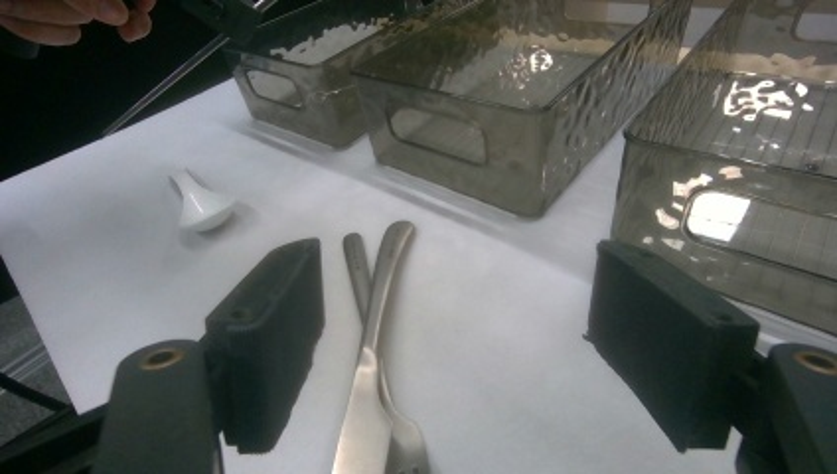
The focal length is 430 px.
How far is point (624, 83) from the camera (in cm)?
30.1
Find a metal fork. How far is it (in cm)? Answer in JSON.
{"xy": [407, 449], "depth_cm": 17.7}
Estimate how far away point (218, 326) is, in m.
0.07
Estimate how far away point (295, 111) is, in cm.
38.2
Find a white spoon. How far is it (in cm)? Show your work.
Location: (208, 206)
Endpoints: (181, 227), (205, 188)
Size in pixels = √((205 − 181)² + (227 − 188)²) = 46 px
Real size ≈ 3.7 cm
Distance from the camera = focal length × real size / size in pixels = 430 × 3.7 / 46 = 34.6 cm
